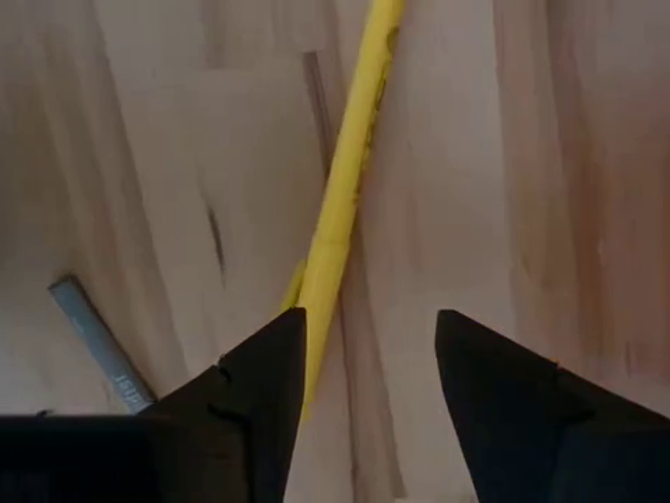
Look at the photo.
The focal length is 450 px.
the move, not forward, that aims the claw at the long yellow pencil seen at (348, 196)? Answer in cm.
0.8 cm to the left and 2.7 cm up to line up with the long yellow pencil seen at (348, 196).
How far is it, along the gripper's heading, from the fingertips to the long yellow pencil seen at (348, 196)? Answer in cm.
3.1 cm more.
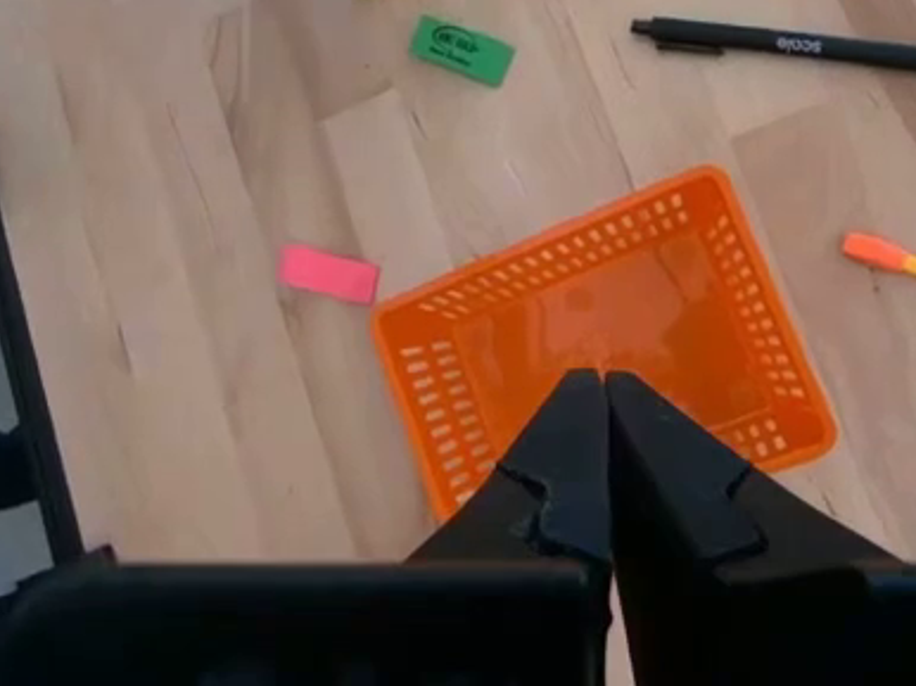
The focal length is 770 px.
How far is it, along the gripper's heading, from the fingertips to the orange bin seen at (599, 350)? Answer in cm.
21.7 cm more.
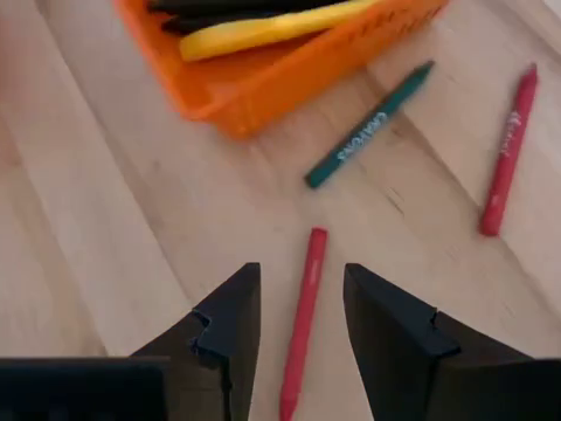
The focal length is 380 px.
How far is it, along the gripper's heading, from the fingertips to the red crayon seen at (302, 306)? Answer in cm.
5.0 cm more.
